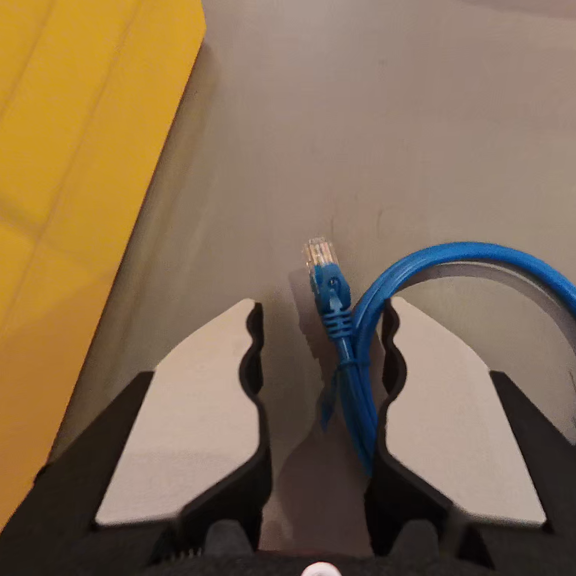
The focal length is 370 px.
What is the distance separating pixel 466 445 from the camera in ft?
0.22

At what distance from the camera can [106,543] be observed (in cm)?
5.7

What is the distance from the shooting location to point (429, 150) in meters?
0.18

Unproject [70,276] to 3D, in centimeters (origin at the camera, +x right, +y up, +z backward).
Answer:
(-7.2, 0.2, -13.5)

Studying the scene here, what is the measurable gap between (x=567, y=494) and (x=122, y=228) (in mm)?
167

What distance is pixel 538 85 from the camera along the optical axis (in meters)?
0.18

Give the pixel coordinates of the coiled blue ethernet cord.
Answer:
[513,256]

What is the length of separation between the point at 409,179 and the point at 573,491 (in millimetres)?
147

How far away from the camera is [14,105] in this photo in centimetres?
10.0

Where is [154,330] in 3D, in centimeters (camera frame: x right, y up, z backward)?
(-5.5, -1.9, -16.3)

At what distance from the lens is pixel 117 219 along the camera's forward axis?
6.20 inches

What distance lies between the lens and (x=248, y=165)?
183 mm

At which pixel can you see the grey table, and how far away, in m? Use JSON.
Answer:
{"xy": [459, 103], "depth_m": 0.185}

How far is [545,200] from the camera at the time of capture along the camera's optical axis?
0.17 m
